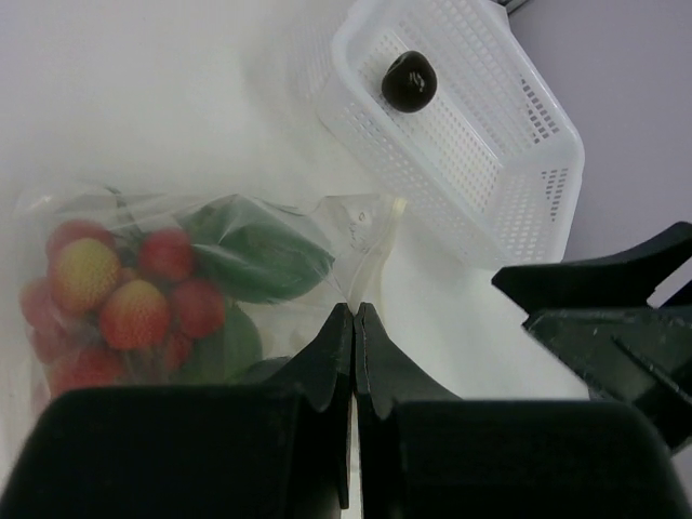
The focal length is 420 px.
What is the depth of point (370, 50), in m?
0.512
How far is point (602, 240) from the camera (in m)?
0.677
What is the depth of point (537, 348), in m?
0.610
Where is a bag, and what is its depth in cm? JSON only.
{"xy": [149, 289], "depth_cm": 24.9}
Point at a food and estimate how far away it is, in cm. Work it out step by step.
Pixel: (409, 83)
Edge pixels: (390, 103), (430, 64)
Size in the image = √((430 − 390)² + (103 − 64)²) = 56 px
True size ≈ 6.2 cm
Distance from the camera = focal length × true size / size in the image = 420 × 6.2 / 56 = 46.5 cm
